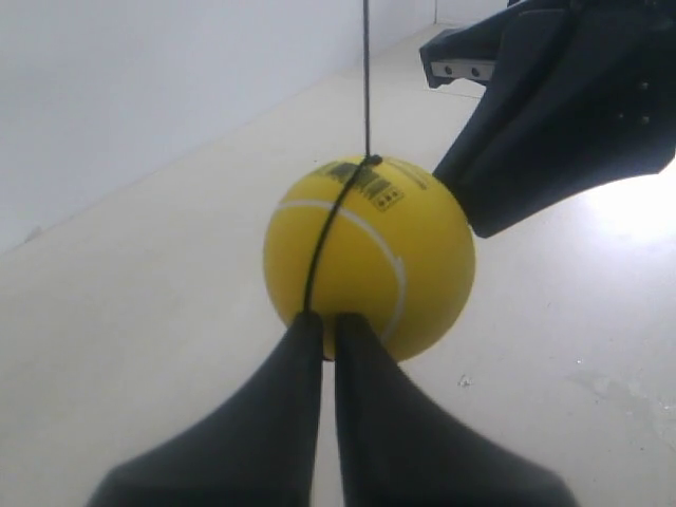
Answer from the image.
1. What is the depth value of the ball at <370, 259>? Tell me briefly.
Approximately 125 millimetres.
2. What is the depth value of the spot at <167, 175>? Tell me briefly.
Approximately 618 millimetres.
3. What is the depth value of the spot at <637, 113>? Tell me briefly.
Approximately 147 millimetres.
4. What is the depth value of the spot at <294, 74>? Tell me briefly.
Approximately 766 millimetres.
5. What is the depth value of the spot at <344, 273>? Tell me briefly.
Approximately 126 millimetres.
